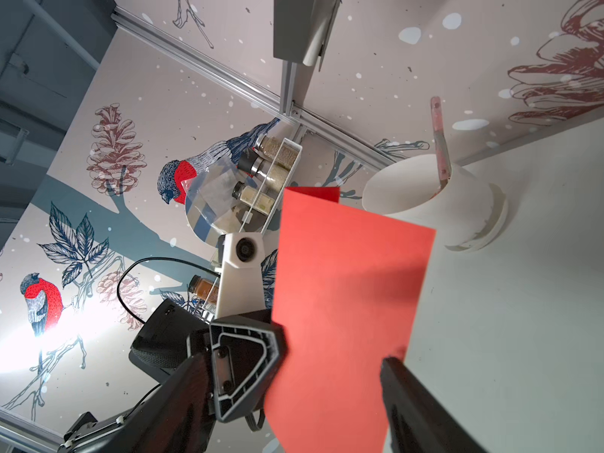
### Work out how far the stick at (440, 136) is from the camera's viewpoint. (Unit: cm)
Roughly 38.1 cm from the viewpoint.

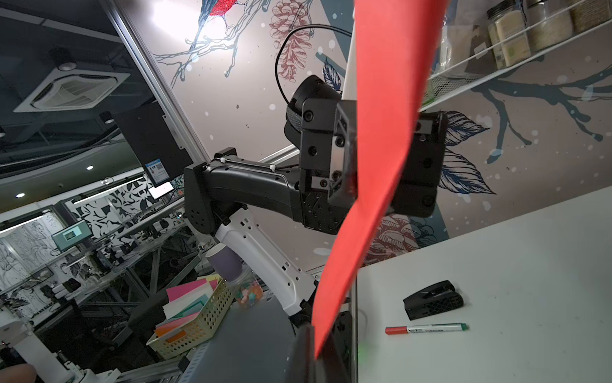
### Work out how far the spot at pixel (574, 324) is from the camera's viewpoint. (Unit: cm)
Roughly 34.7 cm from the viewpoint.

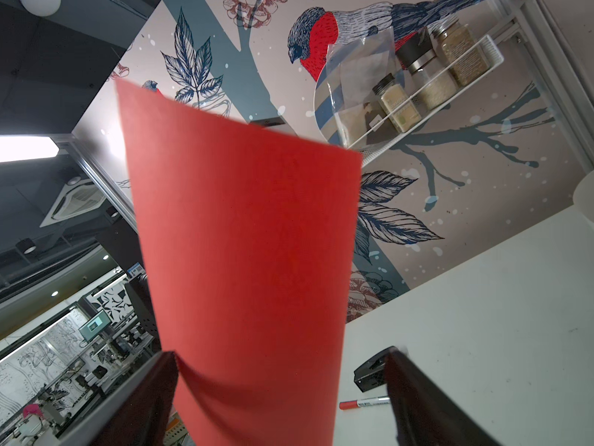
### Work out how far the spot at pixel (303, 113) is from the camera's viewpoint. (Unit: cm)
Roughly 65.1 cm from the viewpoint.

